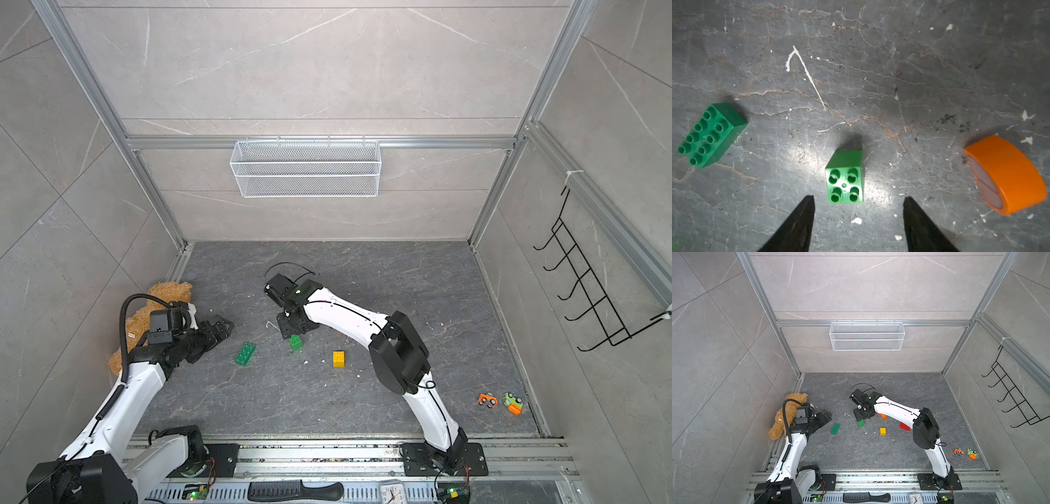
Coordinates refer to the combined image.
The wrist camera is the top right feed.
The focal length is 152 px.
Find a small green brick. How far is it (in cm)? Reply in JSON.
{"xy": [844, 177], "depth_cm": 13.4}
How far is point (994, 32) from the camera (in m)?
0.142
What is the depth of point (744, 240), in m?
0.195
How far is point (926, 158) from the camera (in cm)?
16.3
